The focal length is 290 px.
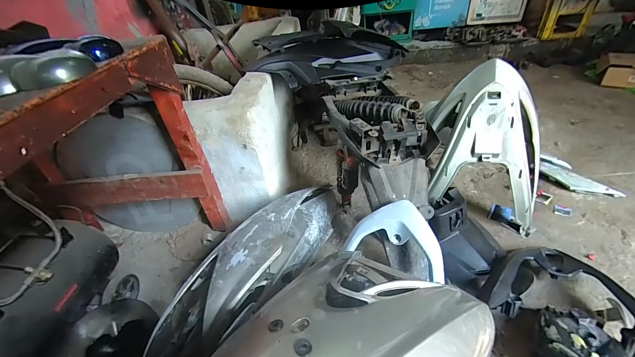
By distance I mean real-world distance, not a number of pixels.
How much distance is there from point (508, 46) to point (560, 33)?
33.2cm

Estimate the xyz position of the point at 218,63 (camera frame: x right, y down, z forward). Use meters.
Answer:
(-0.654, -0.764, 1.921)

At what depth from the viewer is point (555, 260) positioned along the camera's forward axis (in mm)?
816

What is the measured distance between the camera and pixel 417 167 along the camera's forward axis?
74.4 centimetres

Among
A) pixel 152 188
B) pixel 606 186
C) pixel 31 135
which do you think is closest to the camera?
pixel 31 135

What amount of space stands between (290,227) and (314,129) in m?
0.737

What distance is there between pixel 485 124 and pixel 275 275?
2.274 ft

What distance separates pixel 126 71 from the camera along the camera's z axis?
0.543m

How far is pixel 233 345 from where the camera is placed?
42.4 centimetres

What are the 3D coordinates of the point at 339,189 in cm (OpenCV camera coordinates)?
(7.6, 3.8, 101.7)

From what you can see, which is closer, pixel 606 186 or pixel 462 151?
pixel 462 151

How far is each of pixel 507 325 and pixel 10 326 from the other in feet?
3.725

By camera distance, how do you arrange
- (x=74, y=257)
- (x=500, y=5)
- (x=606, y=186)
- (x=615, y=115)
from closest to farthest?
(x=74, y=257), (x=606, y=186), (x=615, y=115), (x=500, y=5)

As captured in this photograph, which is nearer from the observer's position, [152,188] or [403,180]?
[403,180]

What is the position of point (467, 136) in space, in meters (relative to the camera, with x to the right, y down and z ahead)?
(0.424, -0.119, 0.822)

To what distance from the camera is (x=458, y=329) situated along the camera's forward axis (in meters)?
0.466

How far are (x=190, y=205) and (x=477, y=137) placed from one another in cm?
93.2

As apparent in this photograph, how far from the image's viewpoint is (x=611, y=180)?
1059 millimetres

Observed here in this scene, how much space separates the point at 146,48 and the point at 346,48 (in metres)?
0.657

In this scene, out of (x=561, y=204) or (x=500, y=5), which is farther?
(x=500, y=5)

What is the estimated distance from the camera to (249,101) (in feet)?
2.709

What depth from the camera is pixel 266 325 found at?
44.4 centimetres

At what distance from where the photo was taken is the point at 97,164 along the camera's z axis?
923 mm
